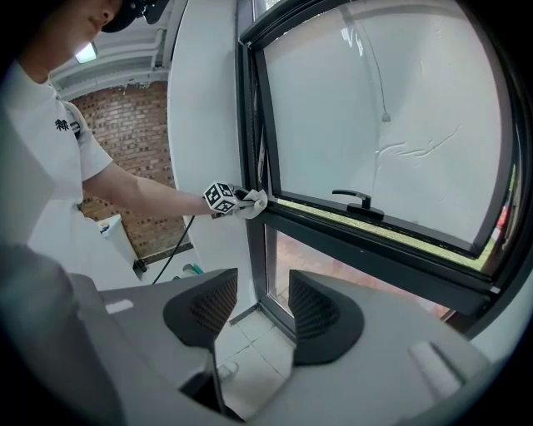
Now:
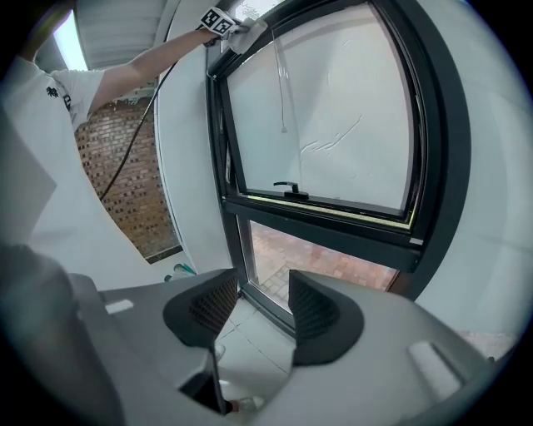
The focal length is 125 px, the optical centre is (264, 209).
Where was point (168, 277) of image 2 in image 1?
[176, 278]
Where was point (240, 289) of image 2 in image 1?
[257, 302]
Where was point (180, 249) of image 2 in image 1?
[190, 246]
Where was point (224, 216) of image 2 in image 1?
[249, 221]
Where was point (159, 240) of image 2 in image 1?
[168, 236]
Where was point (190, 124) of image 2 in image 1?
[213, 100]
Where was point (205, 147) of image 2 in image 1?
[232, 132]
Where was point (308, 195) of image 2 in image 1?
[383, 215]
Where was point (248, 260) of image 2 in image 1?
[271, 271]
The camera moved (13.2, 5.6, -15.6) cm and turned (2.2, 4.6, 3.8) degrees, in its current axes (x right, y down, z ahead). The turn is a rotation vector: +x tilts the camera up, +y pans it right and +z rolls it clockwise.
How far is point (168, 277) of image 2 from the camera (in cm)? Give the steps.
Match in image 1: (176, 278)
Lens distortion: too large to triangulate
Depth ≈ 105.3 cm
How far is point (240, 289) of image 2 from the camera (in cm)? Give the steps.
Match in image 1: (257, 302)
Lens distortion: too large to triangulate
Depth ≈ 95.2 cm
